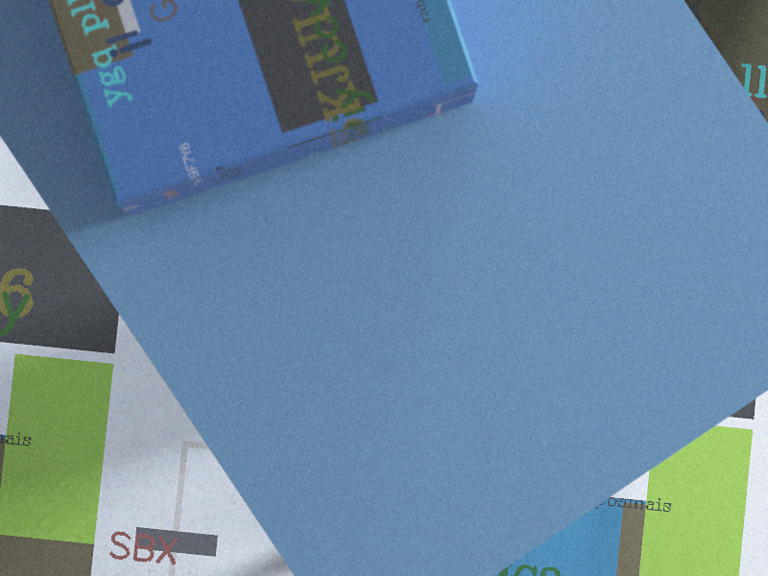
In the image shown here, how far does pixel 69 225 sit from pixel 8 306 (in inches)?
24.28

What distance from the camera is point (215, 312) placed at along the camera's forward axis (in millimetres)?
578

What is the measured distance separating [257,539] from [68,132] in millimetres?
622

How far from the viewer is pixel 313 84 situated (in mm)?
544

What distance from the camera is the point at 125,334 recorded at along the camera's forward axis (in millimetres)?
1185

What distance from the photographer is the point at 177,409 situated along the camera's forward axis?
1183mm

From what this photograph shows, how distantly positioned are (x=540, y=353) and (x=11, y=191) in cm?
65.5

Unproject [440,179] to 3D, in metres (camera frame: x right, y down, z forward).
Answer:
(0.014, -0.027, 0.580)

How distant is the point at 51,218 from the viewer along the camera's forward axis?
1.187 metres

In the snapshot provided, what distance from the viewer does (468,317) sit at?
0.578 m

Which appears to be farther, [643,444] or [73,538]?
[73,538]

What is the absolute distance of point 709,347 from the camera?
0.578 meters

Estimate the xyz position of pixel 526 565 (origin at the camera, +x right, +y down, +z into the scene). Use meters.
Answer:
(0.072, 0.141, 1.180)

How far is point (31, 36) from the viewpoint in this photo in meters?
0.582

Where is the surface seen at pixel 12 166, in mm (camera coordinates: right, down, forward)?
(-190, -62, 1188)

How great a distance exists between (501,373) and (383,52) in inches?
3.48

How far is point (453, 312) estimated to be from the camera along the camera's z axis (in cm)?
57.9

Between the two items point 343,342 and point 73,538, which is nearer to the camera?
point 343,342

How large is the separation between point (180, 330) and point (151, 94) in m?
0.065

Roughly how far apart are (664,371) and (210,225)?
0.389 ft

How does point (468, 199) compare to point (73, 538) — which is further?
point (73, 538)
